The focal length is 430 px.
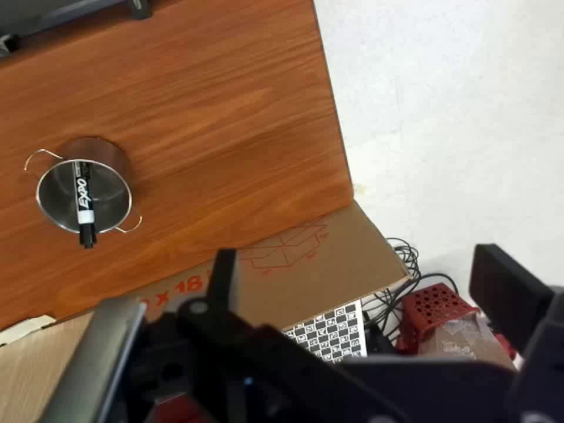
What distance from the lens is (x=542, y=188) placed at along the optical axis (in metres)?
1.676

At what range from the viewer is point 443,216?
163.8 cm

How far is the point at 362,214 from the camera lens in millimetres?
619

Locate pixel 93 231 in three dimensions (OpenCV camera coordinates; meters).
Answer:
(-0.203, 0.021, 0.466)

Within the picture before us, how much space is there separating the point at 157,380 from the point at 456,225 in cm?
172.9

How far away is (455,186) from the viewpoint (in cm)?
157.1

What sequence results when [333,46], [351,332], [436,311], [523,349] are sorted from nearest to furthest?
[523,349], [351,332], [333,46], [436,311]

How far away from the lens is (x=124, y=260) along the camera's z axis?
59.6 cm

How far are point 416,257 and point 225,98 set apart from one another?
54.95 inches

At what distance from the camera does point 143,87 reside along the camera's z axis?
0.477 metres

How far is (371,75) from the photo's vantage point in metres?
1.258

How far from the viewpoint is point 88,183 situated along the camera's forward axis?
1.551ft

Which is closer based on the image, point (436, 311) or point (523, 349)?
point (523, 349)

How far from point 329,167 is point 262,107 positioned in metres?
0.130

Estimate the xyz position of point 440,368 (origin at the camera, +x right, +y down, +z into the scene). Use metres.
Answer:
(0.035, 0.035, 0.096)

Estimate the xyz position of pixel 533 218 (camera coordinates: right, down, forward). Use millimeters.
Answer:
(1031, 28, 1763)

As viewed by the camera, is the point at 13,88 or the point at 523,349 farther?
the point at 13,88

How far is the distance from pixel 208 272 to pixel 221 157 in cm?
17.1

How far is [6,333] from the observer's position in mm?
612

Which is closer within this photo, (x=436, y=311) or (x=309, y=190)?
(x=309, y=190)

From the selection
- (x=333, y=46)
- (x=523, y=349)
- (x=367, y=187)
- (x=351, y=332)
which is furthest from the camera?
(x=367, y=187)

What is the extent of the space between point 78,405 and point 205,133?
465mm

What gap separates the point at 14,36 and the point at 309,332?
0.551 m
